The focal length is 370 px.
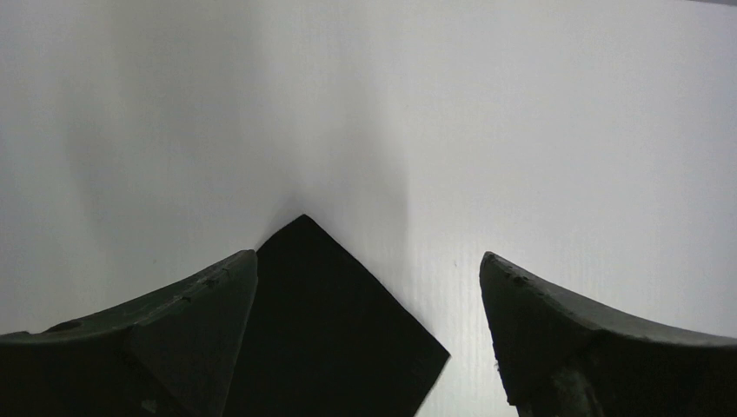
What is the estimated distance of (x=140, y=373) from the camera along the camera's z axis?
7.5 cm

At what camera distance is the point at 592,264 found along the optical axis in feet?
0.794

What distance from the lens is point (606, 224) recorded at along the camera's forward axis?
24.3 cm

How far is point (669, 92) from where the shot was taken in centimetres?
24.9

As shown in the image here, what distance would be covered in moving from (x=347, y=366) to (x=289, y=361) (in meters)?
0.031

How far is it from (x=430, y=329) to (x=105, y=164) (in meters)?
0.190

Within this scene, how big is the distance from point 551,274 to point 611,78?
13.1 centimetres

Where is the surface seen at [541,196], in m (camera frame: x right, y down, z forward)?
(0.106, -0.010, 0.230)

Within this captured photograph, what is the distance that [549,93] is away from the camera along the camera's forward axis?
22.8 centimetres

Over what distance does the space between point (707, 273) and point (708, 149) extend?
0.088 m

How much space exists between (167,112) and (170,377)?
13.8cm

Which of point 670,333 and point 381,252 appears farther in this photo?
point 381,252

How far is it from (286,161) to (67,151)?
0.326 ft

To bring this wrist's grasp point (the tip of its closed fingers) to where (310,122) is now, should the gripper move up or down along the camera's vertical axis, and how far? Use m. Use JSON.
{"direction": "up", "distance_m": 0.066}

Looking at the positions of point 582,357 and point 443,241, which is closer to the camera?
point 582,357

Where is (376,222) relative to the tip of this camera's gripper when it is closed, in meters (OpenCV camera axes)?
(0.006, -0.013, 0.058)

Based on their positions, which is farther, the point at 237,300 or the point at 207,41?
the point at 207,41

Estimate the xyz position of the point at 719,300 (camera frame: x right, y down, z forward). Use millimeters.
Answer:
(254, 64, 270)

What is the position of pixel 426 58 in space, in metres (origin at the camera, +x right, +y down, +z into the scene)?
(0.031, -0.086, 0.208)

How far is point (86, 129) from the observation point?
0.172m

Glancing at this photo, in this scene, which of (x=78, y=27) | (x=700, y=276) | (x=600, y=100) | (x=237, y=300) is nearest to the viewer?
(x=237, y=300)

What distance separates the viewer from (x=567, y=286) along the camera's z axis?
0.239 m

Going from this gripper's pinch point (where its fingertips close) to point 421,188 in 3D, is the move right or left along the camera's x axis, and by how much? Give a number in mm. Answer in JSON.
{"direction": "right", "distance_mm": 31}

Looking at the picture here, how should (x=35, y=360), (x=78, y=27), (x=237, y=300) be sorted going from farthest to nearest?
(x=78, y=27)
(x=237, y=300)
(x=35, y=360)

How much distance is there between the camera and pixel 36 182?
0.554 ft

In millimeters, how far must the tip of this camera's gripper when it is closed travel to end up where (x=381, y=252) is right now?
60

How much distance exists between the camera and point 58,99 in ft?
0.554
